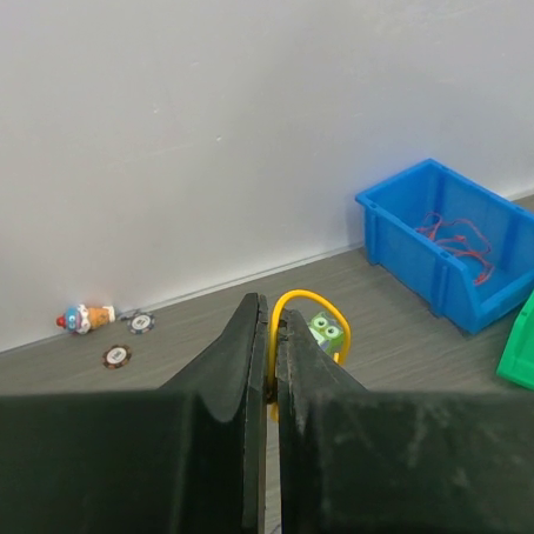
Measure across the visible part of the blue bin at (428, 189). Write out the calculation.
True size ≈ 17.8 cm
Edges: (416, 292), (477, 184)
Size in the image = √((477 - 416)² + (292 - 184)²) = 124 px
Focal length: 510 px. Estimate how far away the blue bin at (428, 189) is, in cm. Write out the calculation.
Distance = focal length × true size / size in the image = 510 × 17.8 / 124 = 73.2 cm
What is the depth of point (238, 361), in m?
0.095
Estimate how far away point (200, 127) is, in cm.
64.6
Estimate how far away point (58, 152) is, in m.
0.606
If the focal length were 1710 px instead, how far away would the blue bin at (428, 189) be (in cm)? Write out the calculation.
Distance = focal length × true size / size in the image = 1710 × 17.8 / 124 = 245.5 cm
